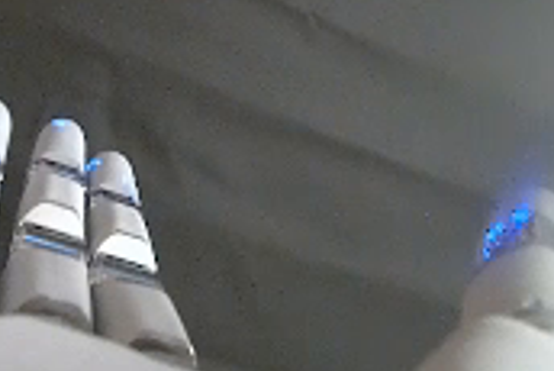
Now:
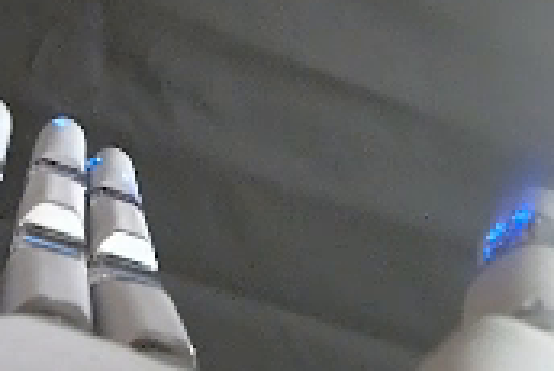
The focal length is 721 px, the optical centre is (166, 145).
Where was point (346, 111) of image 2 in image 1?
[359, 179]
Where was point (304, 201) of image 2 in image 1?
[316, 273]
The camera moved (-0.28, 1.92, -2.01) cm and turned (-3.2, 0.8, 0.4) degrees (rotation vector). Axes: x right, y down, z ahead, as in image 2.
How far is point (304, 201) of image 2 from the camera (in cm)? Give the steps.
In image 1: (316, 273)
Lens distortion: small, but non-square pixels can throw off triangulation
Depth ≈ 65.4 cm
